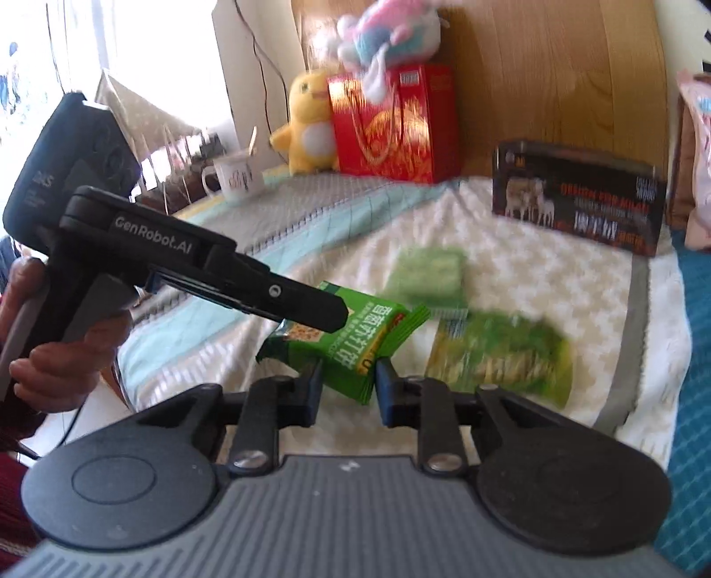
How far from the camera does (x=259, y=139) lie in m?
0.842

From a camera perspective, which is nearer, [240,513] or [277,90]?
[240,513]

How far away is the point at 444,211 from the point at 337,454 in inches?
11.78

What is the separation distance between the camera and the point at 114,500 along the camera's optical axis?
3.8cm

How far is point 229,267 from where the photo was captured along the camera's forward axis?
113 mm

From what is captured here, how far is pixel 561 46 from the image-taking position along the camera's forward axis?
29.8 cm

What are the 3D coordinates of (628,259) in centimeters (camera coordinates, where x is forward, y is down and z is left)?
(22.8, -2.4, -26.7)

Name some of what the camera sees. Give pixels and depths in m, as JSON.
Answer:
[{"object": "black box", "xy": [577, 195], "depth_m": 0.264}, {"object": "mug", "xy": [235, 178], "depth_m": 0.556}, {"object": "packet", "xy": [351, 351], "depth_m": 0.129}, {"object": "red gift bag", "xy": [395, 124], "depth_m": 0.479}, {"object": "yellow plush toy", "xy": [306, 124], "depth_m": 0.584}]

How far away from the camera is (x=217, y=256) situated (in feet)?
0.360

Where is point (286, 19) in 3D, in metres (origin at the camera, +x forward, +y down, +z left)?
(0.627, -0.670, 0.149)

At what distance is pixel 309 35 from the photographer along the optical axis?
2.021 ft

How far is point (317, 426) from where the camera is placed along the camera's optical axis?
0.539 feet

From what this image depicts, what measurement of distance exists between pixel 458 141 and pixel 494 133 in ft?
0.219

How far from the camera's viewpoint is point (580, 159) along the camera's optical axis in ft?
0.811

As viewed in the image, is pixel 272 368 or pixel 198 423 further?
pixel 272 368

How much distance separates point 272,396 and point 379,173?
1.721 feet

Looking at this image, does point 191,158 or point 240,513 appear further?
point 191,158

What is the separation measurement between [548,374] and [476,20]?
524 millimetres
